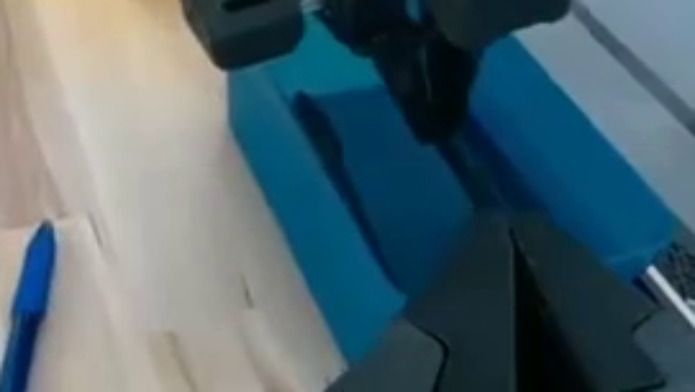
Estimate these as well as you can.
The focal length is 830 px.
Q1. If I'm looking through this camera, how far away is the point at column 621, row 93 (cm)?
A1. 196.5

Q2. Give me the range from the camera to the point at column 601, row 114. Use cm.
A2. 188.3

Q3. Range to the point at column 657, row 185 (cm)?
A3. 173.4

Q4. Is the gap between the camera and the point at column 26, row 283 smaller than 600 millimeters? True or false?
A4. True.

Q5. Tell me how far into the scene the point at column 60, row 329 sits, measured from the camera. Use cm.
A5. 30.6

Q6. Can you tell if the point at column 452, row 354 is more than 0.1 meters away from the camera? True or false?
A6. False.

